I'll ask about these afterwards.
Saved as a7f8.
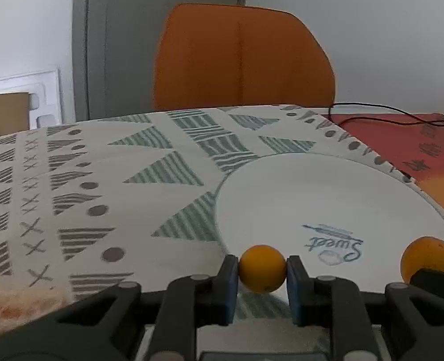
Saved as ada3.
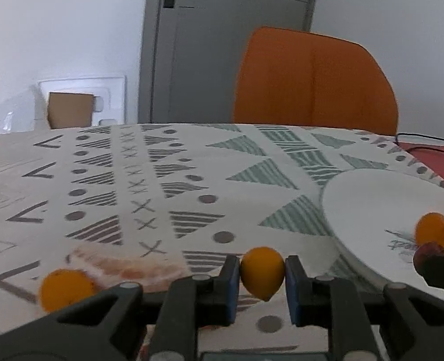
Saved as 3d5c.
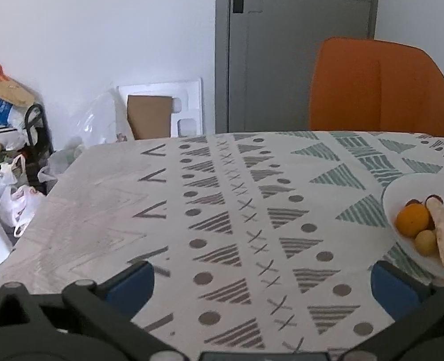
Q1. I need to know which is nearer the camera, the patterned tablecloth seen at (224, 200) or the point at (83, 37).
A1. The patterned tablecloth seen at (224, 200) is closest.

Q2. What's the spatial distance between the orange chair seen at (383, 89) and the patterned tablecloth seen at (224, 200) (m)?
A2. I'd say 0.662 metres.

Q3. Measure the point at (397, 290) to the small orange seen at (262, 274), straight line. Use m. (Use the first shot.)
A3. That's roughly 0.063 metres.

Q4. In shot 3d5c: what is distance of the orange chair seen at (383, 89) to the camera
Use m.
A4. About 0.808 metres from the camera.

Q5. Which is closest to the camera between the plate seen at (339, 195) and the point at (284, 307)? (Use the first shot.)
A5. It's the point at (284, 307).

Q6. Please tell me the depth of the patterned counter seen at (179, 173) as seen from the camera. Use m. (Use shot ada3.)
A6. About 0.356 metres.

